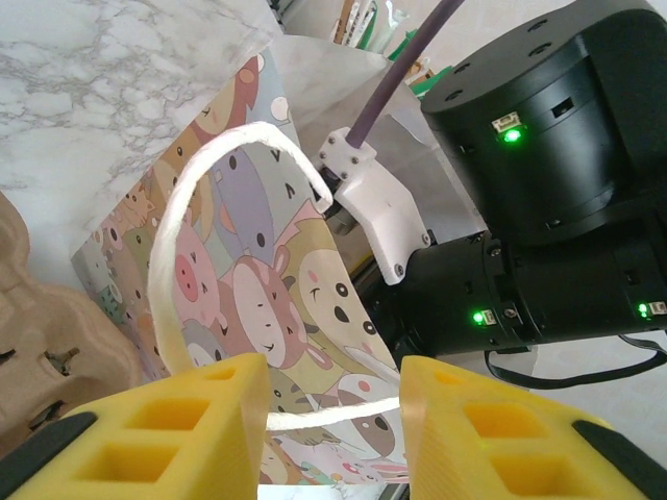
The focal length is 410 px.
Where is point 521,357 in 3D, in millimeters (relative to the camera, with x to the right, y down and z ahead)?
(115, 67, 247)

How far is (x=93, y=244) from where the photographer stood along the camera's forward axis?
29.0cm

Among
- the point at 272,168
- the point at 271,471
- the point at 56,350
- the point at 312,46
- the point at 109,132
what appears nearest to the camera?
the point at 272,168

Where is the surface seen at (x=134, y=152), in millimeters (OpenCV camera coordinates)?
(-196, -95, 404)

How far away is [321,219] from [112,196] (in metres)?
0.30

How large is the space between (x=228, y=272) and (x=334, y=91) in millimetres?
121

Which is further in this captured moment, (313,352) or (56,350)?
(56,350)

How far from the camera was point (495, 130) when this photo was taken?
0.12 m

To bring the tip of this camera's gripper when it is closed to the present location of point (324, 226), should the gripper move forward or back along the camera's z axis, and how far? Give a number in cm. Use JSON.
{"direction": "forward", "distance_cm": 5.4}

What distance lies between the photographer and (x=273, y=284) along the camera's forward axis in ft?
0.57

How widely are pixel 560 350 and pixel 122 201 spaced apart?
0.65 m

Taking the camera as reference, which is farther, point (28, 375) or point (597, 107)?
point (28, 375)

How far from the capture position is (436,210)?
0.26 m

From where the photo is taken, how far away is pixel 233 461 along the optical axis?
6.7cm

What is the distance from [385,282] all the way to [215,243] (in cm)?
8.4

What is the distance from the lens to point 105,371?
0.888 ft

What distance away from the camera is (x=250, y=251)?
17.9 centimetres

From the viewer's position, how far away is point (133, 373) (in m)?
0.27

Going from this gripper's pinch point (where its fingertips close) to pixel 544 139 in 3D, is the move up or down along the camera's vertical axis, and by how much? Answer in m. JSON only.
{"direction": "up", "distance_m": 0.062}

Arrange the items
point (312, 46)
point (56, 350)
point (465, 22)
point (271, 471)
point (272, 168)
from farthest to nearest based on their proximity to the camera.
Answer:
point (465, 22) > point (56, 350) > point (271, 471) > point (312, 46) > point (272, 168)

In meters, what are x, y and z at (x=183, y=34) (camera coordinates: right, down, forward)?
(-0.186, -0.267, 0.506)

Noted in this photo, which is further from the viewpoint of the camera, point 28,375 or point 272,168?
point 28,375

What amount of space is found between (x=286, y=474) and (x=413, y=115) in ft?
0.74

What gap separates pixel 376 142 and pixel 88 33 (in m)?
0.35

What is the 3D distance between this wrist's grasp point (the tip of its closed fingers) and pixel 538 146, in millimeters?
90

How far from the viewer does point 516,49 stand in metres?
0.13

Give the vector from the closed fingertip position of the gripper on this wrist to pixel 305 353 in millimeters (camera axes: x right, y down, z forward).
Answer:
(-12, 16, 81)
